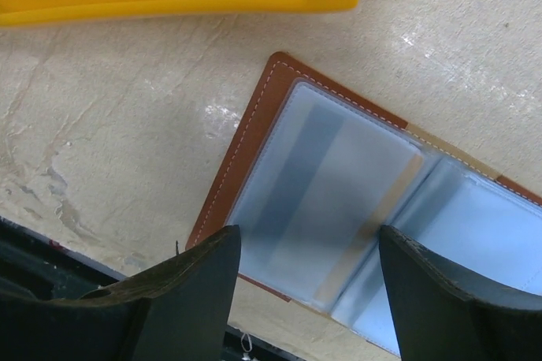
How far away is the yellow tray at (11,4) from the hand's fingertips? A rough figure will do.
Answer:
0.12 m
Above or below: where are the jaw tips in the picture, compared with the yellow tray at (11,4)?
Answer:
below
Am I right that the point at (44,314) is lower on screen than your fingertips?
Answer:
yes
